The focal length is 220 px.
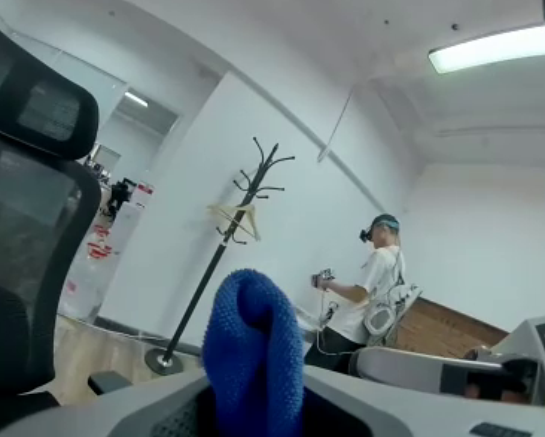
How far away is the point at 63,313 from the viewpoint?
112.2 cm

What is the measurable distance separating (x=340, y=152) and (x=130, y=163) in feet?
18.52

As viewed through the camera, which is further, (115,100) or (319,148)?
(115,100)

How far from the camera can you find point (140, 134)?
18.166 ft

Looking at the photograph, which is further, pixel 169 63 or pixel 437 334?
pixel 169 63

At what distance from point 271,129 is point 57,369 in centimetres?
217.2

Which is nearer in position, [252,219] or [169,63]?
[252,219]

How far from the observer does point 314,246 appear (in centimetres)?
213.0

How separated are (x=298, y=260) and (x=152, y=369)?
1.50m

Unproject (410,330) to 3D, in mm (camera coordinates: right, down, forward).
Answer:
(1480, 1114, 2003)

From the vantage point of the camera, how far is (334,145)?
2093 millimetres

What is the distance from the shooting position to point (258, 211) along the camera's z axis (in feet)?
5.95

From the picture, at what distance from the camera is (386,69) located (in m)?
2.07

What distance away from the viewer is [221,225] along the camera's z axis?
1587 mm

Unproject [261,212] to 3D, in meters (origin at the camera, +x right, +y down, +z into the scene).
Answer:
(-0.090, -0.050, 1.828)

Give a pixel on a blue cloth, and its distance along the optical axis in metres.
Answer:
[255, 373], 0.067 metres

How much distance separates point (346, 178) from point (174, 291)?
6.222 ft

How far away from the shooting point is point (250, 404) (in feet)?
0.21
